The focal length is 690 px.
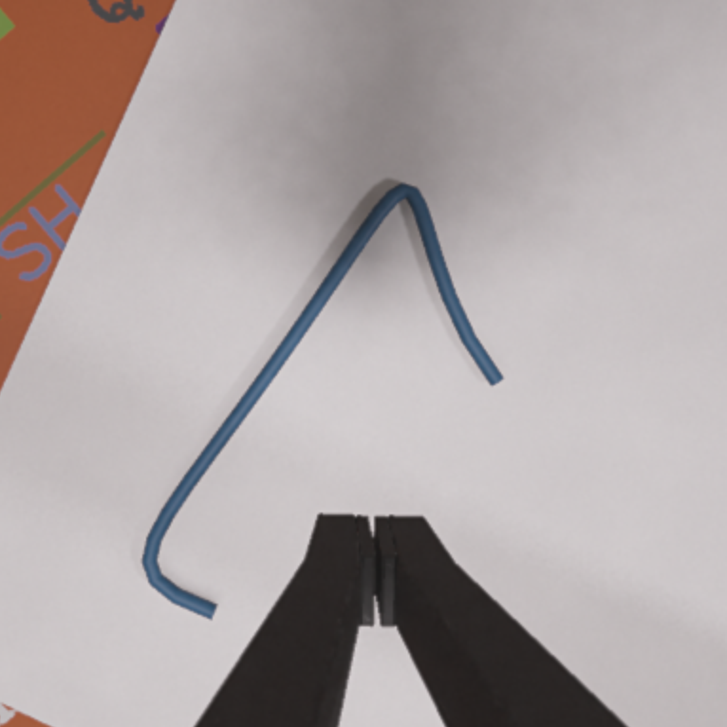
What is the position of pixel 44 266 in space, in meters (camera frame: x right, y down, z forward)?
(-0.135, -0.041, 0.278)

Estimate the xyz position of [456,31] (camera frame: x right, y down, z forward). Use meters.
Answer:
(0.038, -0.137, 0.275)

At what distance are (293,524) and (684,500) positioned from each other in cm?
16.3

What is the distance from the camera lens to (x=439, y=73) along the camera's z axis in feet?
0.91

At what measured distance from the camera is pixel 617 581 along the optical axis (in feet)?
0.99

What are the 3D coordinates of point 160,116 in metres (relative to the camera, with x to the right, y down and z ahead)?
(-0.084, -0.103, 0.272)

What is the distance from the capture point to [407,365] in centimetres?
28.9

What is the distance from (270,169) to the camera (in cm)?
27.7

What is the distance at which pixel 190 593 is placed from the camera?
0.29 metres

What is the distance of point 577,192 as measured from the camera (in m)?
0.28

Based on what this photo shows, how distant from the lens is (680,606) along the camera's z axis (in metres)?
0.30

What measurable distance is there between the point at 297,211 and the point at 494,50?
10.4 centimetres

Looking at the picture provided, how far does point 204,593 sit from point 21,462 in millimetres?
95

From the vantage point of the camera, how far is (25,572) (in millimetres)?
289

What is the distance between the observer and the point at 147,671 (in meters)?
0.30
